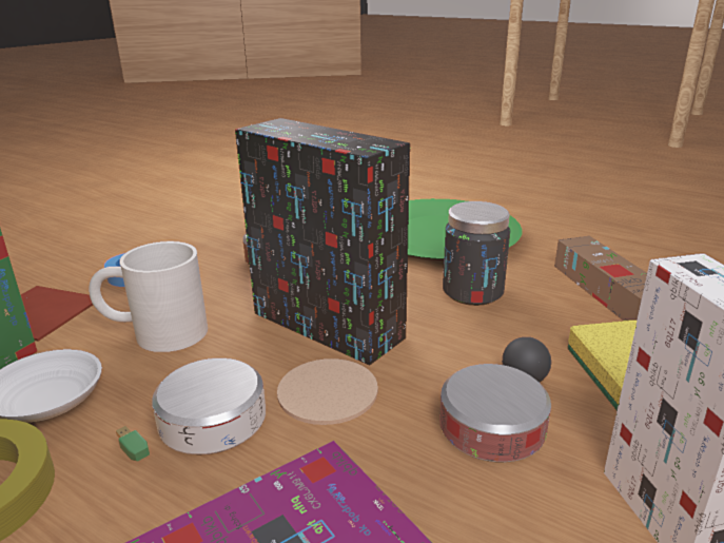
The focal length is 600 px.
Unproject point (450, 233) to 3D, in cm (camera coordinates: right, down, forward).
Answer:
(9.4, -4.0, 63.8)

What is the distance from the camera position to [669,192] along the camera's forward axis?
99.1 cm

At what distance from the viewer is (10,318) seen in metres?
0.560

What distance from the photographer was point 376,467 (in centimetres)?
44.7

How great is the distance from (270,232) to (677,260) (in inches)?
14.20

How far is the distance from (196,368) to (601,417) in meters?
0.337

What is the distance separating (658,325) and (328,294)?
0.293 metres

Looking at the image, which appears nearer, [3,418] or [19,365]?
[3,418]

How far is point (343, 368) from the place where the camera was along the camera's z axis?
21.76 inches

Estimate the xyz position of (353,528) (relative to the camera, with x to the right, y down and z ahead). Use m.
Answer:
(-0.005, 0.162, 0.380)

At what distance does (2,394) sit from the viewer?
518mm

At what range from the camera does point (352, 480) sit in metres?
0.417

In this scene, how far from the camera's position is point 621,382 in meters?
0.490

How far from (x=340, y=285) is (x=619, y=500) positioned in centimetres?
28.0

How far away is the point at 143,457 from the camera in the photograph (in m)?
0.459
